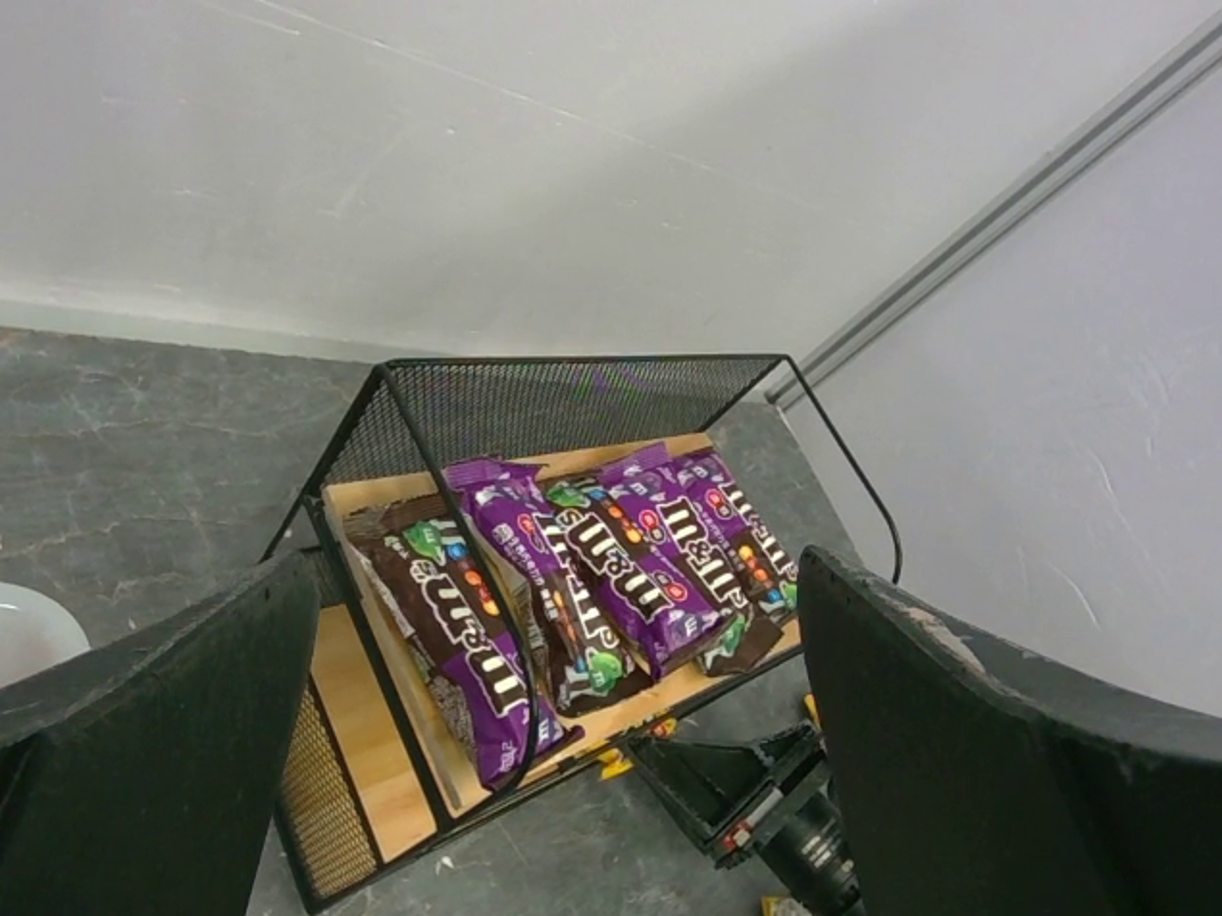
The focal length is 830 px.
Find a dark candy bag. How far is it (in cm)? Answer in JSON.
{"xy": [405, 537], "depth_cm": 34.6}
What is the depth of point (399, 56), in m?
0.49
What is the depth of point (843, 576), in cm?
12.6
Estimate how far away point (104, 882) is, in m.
0.08
